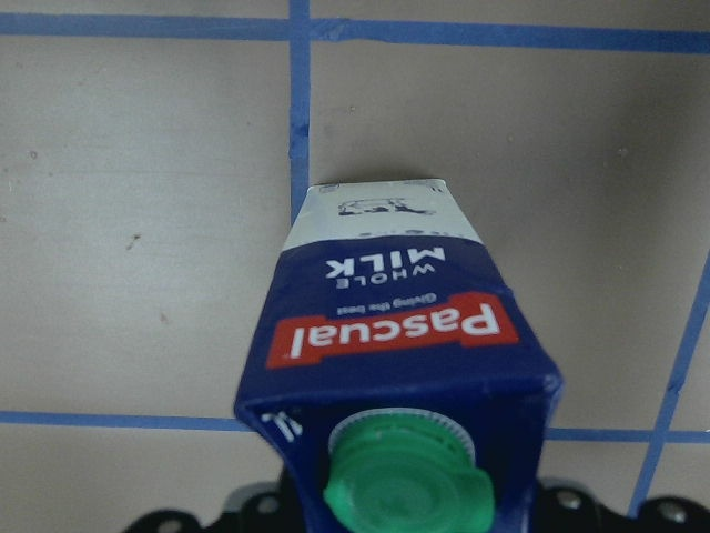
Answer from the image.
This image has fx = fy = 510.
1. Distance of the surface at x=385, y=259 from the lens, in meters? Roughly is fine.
0.16m
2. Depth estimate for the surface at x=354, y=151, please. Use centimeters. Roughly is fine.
27cm
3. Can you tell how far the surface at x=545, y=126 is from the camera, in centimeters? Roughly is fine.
27cm
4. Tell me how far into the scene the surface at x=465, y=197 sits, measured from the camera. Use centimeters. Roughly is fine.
28cm
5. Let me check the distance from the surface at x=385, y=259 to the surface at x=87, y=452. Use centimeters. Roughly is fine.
31cm
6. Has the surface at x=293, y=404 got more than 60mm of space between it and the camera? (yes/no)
Yes
